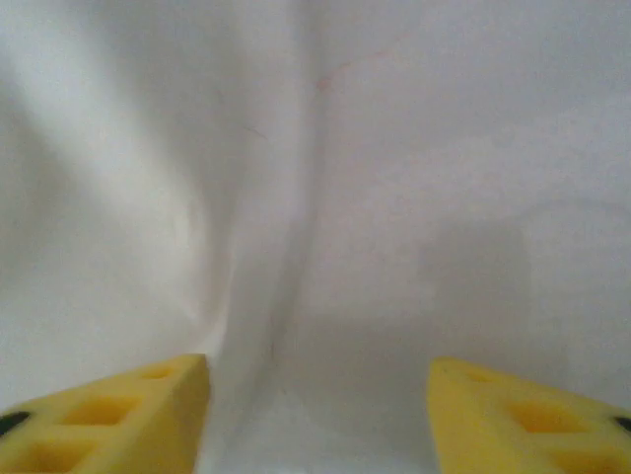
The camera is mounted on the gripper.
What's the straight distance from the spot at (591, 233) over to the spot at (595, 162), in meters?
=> Roughly 0.018 m
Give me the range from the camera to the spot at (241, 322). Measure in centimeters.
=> Roughly 12.6 cm
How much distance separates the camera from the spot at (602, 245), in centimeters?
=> Roughly 9.3 cm
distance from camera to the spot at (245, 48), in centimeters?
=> Roughly 13.3 cm
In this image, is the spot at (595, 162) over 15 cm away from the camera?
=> No
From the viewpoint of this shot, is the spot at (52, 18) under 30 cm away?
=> Yes
